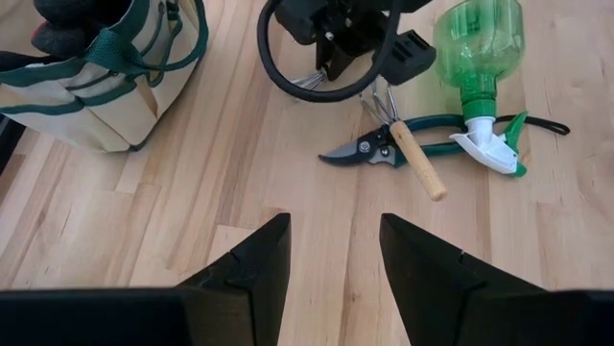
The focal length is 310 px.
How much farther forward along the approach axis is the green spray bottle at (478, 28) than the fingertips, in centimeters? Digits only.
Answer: 24.2
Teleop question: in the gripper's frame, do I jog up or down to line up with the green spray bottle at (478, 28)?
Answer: up
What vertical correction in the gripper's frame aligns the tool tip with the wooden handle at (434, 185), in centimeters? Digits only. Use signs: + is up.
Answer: -4.5
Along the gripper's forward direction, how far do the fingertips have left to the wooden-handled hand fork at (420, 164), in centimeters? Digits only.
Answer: 17.4
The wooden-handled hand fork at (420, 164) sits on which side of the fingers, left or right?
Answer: right
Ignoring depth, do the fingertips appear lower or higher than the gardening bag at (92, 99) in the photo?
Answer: lower
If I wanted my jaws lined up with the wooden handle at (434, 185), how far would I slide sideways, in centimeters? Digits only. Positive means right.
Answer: +9.8
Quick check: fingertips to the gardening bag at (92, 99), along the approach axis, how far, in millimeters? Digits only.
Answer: 155
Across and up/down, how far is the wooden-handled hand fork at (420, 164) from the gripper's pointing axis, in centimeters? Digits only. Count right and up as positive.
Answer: (+9.1, -3.2)
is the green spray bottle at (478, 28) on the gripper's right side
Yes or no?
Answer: yes
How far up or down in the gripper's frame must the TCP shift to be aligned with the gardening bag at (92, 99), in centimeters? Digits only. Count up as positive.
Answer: +2.9
